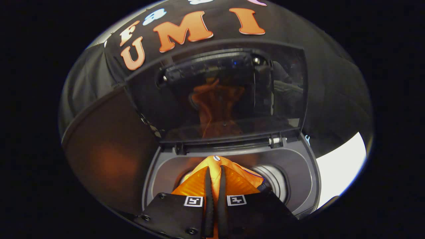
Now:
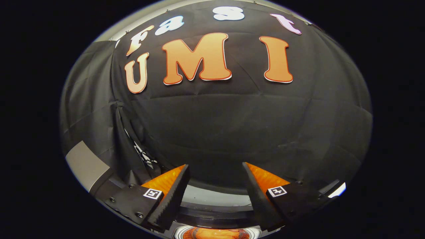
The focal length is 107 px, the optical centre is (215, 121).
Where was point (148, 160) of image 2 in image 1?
[156, 131]
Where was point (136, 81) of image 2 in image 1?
[135, 59]
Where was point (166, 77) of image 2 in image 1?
[161, 46]
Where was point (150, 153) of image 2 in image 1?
[157, 123]
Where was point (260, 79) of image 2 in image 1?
[237, 34]
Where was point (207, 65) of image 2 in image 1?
[192, 32]
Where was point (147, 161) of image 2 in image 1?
[155, 132]
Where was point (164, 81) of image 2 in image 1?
[160, 50]
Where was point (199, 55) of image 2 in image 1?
[185, 27]
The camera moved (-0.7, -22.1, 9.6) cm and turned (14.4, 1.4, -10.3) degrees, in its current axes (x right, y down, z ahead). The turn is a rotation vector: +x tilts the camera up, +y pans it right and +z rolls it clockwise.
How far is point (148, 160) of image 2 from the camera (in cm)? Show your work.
Match in image 1: (156, 131)
Lens distortion: too large to triangulate
Estimated depth ~ 91.7 cm
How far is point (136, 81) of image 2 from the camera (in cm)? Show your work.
Match in image 1: (135, 59)
Lens distortion: too large to triangulate
Estimated depth ~ 56.1 cm
